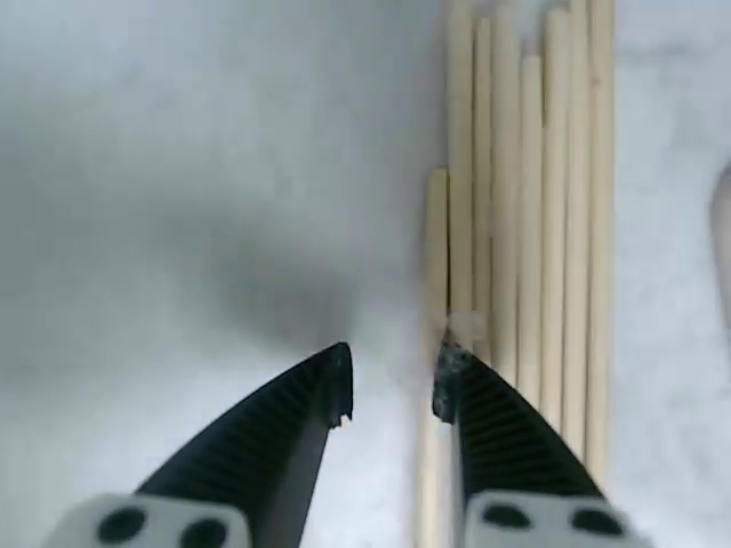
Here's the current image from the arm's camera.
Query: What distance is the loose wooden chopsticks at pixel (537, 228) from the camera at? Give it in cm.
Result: approx. 13.6 centimetres
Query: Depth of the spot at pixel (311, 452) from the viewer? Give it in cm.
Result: approx. 10.8 centimetres
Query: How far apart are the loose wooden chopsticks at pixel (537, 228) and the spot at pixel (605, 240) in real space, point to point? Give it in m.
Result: approx. 0.020 metres
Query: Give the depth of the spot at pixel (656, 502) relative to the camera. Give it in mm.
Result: approx. 160 millimetres
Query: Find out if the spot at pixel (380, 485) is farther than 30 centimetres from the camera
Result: no
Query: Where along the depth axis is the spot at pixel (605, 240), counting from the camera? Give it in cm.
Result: approx. 13.9 centimetres
